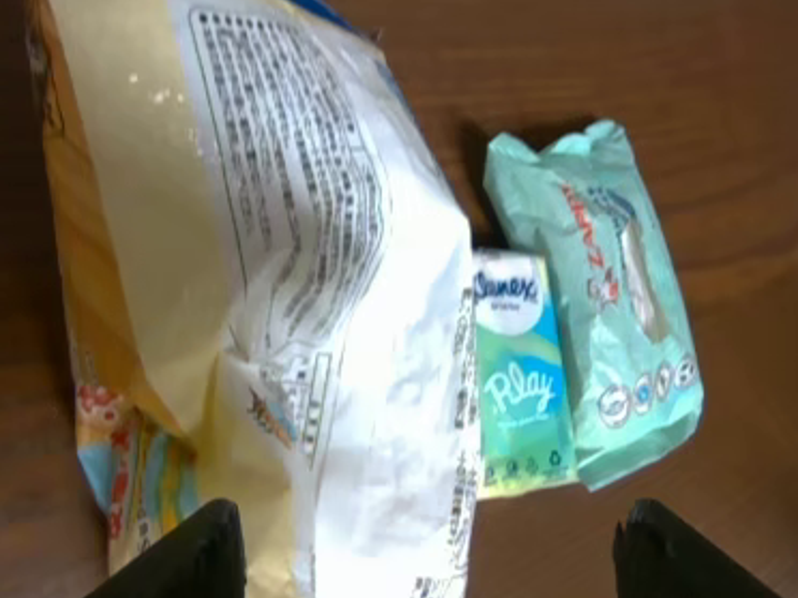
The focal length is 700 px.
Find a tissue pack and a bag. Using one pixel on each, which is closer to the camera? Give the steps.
Tissue pack: at (518, 378), depth: about 20.7 cm
Bag: at (271, 292), depth: about 13.7 cm
Depths: 13.7 < 20.7
Answer: bag
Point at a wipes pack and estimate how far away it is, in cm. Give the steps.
Position in the image: (614, 314)
Edge pixels: (553, 144), (653, 461)
Size in the image = sqrt((653 - 553)^2 + (461 - 144)^2) = 332 px
Physical size: about 11.7 cm
Distance = focal length * physical size / size in the image = 700 * 11.7 / 332 = 24.7 cm
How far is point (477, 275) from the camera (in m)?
0.208
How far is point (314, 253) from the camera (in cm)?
13.9
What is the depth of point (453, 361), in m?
0.170
